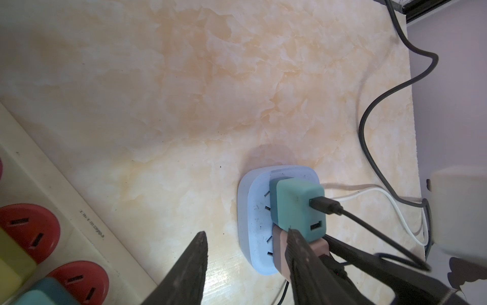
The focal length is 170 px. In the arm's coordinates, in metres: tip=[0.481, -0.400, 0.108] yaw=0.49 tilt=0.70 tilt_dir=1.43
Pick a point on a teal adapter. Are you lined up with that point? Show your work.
Teal adapter: at (293, 192)
Spot straight below the gripper: (206, 206)
Gap right in the picture ≈ 0.059 m
Gap up in the picture ≈ 0.019 m
Picture right, in the arm's axes = (cos(yaw), sin(yaw)) = (cos(0.49), sin(0.49)) = (0.882, 0.471)
Picture up, in the arm's axes = (-sin(yaw), cos(yaw)) = (-0.471, 0.882)
Move = gap right × picture right + gap up × picture up = 0.059 × (0.882, 0.471) + 0.019 × (-0.471, 0.882) = (0.043, 0.045) m
New position = tip + move = (0.481, -0.400) + (0.043, 0.045) = (0.524, -0.355) m
Distance to move = √(0.043² + 0.045²) = 0.062 m
Lined up (within 0.02 m)? 0.062 ≥ 0.02, so no
